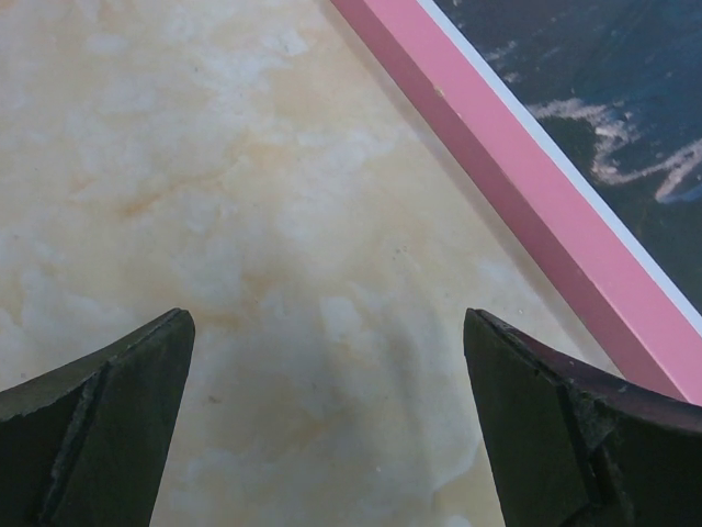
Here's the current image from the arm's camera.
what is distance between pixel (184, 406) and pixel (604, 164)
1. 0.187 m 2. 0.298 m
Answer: 1. 0.187 m
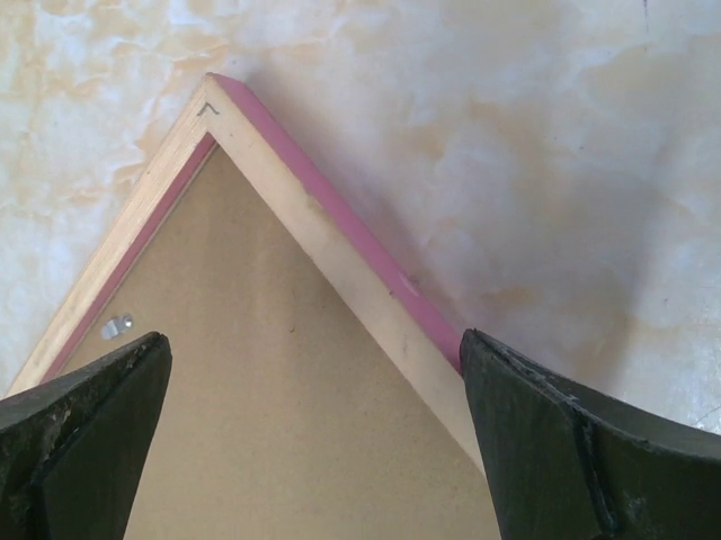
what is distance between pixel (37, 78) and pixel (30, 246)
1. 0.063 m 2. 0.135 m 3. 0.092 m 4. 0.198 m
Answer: 3. 0.092 m
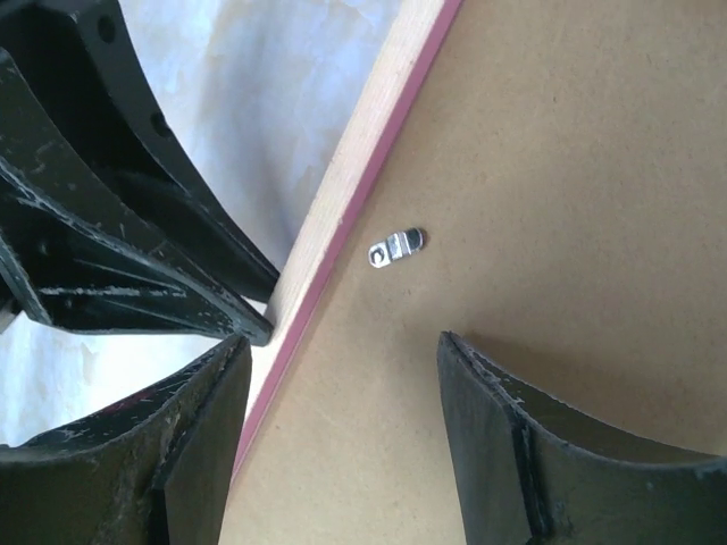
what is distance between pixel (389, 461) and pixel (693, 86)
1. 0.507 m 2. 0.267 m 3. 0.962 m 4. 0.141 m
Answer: 4. 0.141 m
